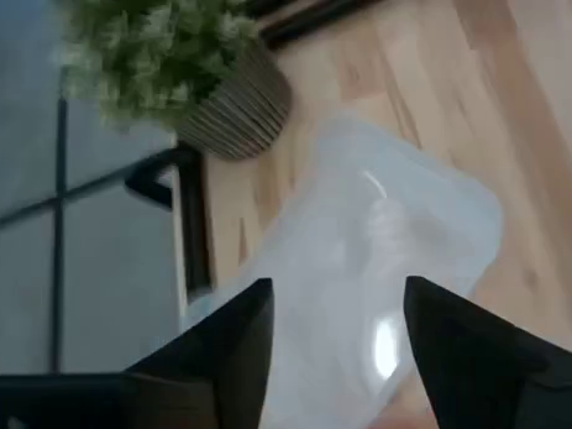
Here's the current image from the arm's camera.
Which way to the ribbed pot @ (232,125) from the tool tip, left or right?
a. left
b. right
a.
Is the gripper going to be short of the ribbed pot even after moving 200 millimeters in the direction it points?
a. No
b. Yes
b.
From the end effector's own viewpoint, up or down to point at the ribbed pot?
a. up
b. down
a.
